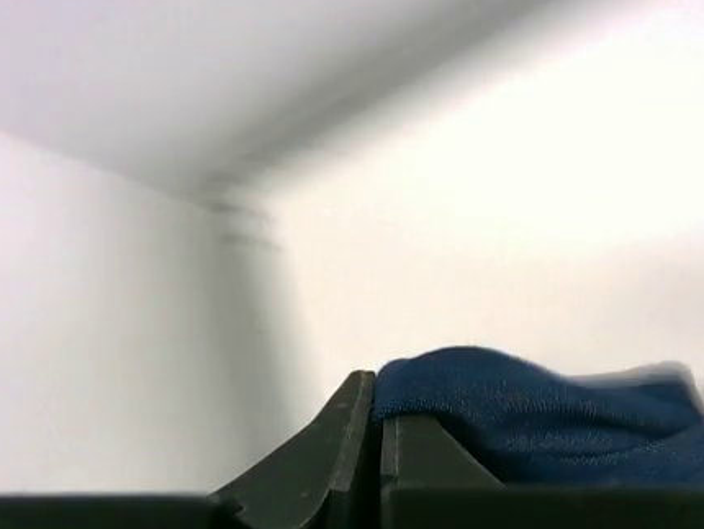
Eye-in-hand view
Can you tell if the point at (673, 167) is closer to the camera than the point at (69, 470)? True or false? True
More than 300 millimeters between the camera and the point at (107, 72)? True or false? True
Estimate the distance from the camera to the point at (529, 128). 436 millimeters
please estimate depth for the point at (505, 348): 420 millimeters
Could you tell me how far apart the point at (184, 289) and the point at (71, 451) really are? 160 millimeters
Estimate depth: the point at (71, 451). 473 millimeters
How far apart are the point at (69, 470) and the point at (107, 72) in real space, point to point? 283 millimeters
